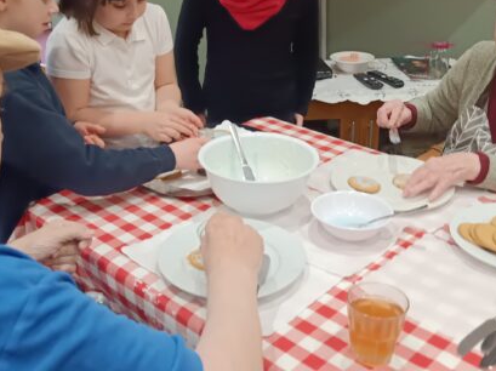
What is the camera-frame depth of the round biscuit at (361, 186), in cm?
133.1
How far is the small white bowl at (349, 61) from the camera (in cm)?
310.7
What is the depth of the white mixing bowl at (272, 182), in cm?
134.7
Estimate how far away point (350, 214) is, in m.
1.23
